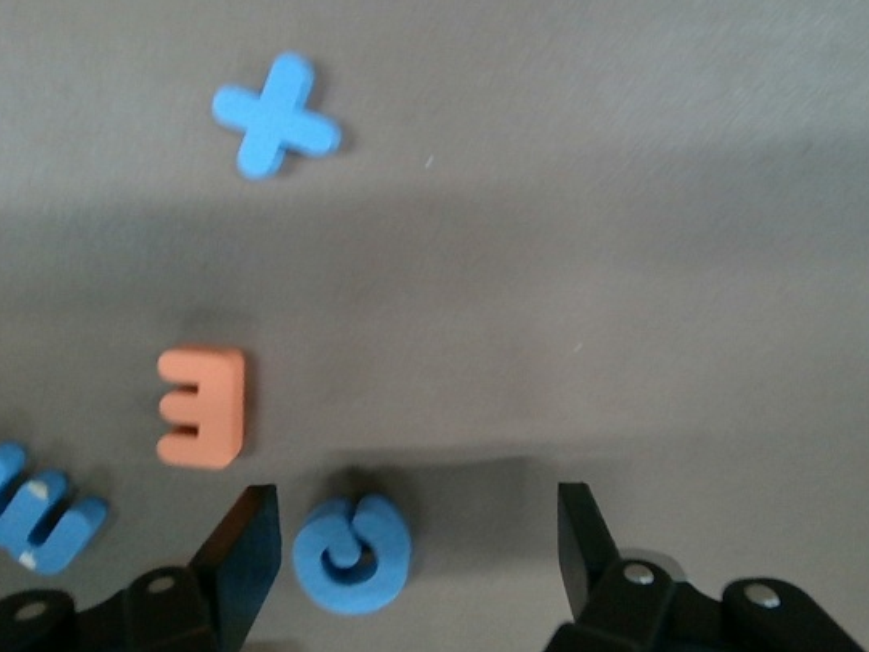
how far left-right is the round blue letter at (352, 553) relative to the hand 18 millimetres to the left
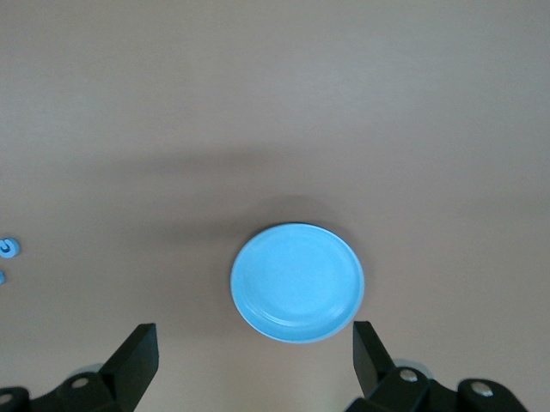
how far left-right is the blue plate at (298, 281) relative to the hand 48 millimetres to the right
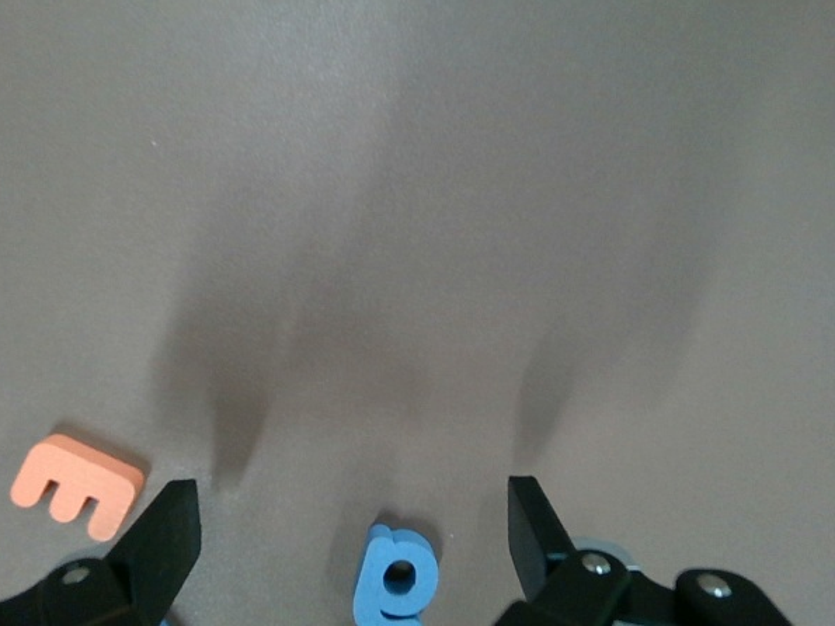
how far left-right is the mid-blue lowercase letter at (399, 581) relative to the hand 14 millimetres to the right
